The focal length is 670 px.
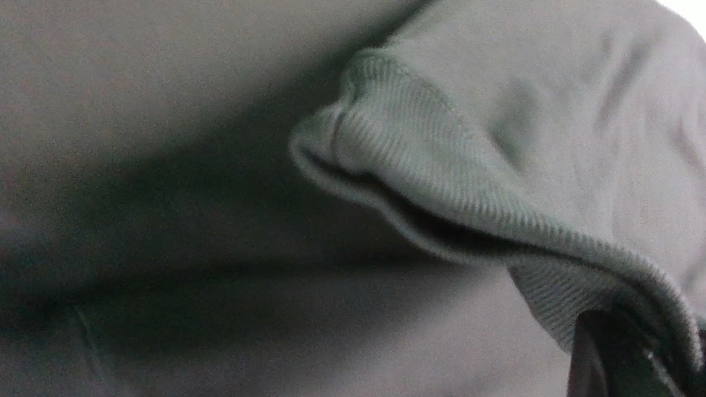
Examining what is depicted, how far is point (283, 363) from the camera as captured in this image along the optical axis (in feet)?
0.838

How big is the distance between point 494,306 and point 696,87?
0.890ft

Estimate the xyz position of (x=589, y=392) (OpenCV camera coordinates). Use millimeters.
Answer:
(37, 31, 104)

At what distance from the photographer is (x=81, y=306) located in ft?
0.717

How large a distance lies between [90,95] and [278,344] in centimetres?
11.1

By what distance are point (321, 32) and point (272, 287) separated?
10.8 cm

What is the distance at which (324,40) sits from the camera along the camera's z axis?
0.923ft

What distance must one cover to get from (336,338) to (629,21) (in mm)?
310

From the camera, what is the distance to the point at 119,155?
22.5 cm

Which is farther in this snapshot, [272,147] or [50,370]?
[272,147]

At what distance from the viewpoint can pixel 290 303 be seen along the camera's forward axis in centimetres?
26.3

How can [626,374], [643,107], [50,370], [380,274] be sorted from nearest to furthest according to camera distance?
[626,374] → [50,370] → [380,274] → [643,107]

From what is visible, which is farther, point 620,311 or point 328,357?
point 328,357

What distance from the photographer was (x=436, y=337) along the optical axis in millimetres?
309

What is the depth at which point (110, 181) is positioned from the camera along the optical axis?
0.223 meters

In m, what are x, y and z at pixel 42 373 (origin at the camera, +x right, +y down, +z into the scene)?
(-0.093, 0.053, 0.207)

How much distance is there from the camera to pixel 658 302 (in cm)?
10.2

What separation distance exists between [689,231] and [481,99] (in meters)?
0.218

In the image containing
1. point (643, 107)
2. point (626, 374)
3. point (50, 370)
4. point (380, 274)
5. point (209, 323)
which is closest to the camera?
point (626, 374)

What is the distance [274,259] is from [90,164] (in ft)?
0.248

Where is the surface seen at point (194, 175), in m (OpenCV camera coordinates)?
(-0.056, -0.008, 0.240)

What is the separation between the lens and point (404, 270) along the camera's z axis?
0.299 metres
